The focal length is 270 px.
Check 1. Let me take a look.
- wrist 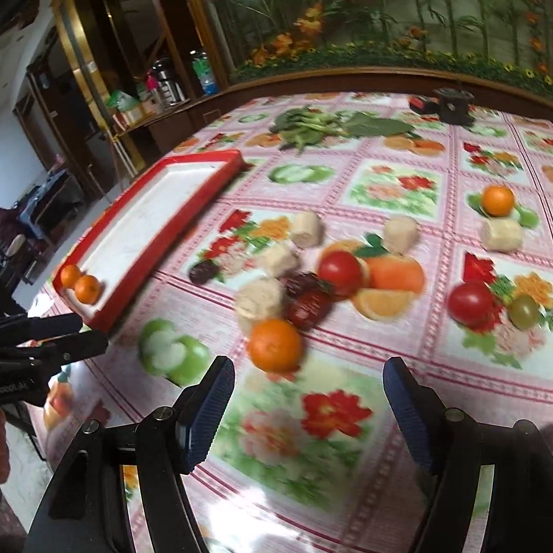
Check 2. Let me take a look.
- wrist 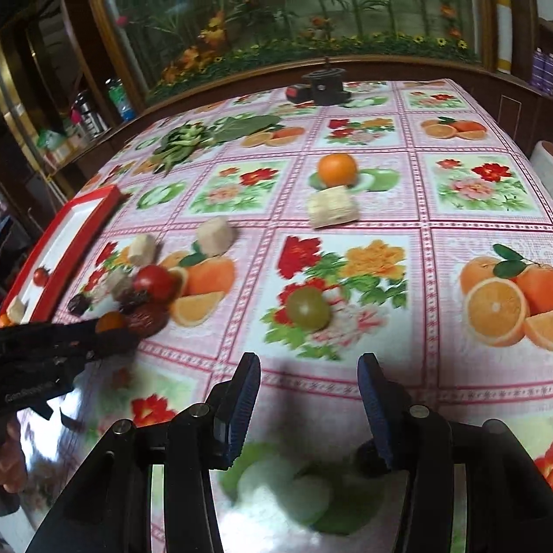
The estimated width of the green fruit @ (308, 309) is 2.4 centimeters.
